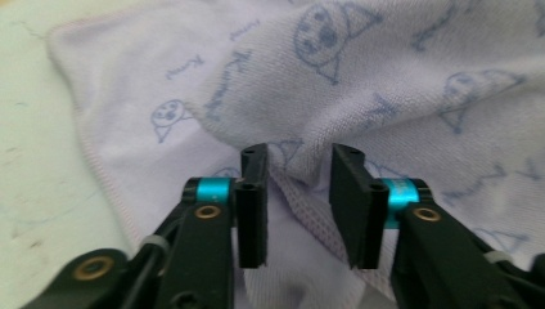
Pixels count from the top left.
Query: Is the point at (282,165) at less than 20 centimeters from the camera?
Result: yes
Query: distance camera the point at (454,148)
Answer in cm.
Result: Approximately 12.2 centimeters.
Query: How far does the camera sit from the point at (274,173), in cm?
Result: 13.3 centimeters from the camera.
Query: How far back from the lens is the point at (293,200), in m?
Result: The camera is 0.128 meters from the point at (293,200).
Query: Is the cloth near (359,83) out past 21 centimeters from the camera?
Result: no
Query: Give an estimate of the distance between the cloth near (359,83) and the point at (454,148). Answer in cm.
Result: Straight line: 5.1 centimeters.
